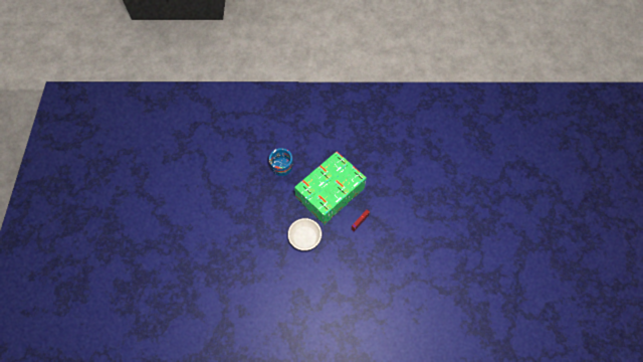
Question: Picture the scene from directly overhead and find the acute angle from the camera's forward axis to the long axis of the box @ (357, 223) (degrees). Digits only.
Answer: 41

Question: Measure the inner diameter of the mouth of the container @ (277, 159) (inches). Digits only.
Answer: 2

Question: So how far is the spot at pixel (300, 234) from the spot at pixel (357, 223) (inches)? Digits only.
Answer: 5

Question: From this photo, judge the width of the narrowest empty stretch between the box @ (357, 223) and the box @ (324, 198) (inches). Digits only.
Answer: 2

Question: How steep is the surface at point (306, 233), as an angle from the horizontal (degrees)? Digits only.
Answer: 1

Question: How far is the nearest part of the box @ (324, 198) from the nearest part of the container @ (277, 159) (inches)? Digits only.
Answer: 2

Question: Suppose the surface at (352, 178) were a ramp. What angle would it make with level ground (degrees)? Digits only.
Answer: 0

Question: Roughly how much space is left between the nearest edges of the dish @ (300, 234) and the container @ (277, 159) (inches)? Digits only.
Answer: 5

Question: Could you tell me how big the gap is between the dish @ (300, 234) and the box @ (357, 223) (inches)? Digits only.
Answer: 3

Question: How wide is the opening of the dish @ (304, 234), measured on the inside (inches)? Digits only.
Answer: 3

